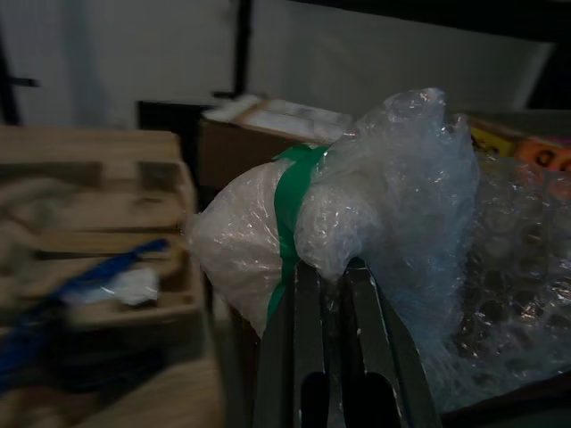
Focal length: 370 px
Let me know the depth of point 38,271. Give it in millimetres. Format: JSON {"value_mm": 333}
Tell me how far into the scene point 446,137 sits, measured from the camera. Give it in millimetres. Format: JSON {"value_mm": 106}
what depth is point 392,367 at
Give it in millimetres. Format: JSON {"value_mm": 68}
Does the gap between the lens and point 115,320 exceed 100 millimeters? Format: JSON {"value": true}
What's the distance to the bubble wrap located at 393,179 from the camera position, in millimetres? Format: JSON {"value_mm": 101}
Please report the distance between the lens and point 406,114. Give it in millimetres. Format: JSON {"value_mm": 108}
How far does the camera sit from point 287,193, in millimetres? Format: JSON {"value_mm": 120}
